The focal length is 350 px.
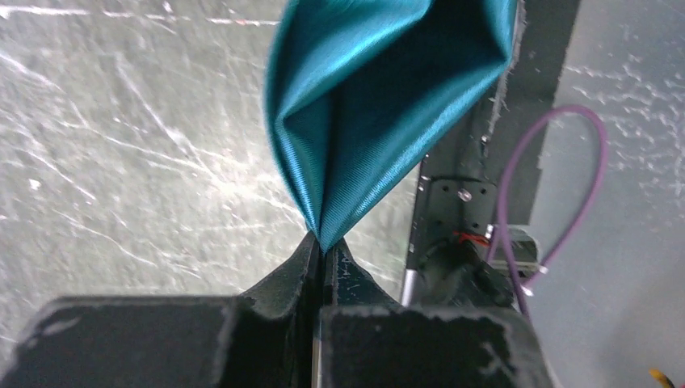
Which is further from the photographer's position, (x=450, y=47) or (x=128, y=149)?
(x=128, y=149)

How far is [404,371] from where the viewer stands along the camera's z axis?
0.098ft

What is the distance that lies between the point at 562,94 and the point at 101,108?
0.468 metres

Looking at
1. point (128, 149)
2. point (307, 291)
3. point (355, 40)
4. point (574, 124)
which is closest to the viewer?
point (307, 291)

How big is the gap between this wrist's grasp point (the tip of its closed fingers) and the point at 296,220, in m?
0.256

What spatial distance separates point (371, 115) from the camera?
0.399 ft

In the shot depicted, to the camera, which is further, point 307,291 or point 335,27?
point 335,27

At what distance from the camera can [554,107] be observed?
1.115ft

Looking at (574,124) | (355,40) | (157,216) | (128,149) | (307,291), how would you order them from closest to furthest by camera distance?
(307,291)
(355,40)
(574,124)
(128,149)
(157,216)

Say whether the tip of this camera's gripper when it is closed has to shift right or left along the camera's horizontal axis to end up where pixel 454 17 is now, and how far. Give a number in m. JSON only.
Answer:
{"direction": "right", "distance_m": 0.047}

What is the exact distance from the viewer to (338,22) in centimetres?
11.8

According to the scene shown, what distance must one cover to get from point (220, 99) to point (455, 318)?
0.366m

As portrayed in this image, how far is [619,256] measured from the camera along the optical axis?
39.9cm

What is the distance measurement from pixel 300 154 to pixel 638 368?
58.3 centimetres

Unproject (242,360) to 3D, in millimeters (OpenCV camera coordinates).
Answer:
(-10, 17, 36)

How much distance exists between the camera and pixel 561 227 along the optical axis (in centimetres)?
38.7

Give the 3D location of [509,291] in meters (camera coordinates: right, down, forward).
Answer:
(0.141, 0.080, 0.292)

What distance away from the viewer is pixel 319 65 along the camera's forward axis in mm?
113

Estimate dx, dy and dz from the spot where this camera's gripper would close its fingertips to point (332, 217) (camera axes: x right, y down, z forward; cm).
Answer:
(0.3, -1.0, -3.2)

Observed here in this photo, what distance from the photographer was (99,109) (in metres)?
0.363

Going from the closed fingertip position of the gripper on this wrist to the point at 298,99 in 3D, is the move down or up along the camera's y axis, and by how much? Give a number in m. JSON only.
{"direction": "up", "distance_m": 0.049}

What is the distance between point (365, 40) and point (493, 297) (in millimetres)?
232

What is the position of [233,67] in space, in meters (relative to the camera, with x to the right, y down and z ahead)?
(-0.107, -0.127, 0.343)

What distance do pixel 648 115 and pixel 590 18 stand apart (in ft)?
0.381

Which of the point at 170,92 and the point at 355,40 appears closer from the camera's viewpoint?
the point at 355,40

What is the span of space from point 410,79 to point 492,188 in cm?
28.4

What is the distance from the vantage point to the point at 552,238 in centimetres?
39.2
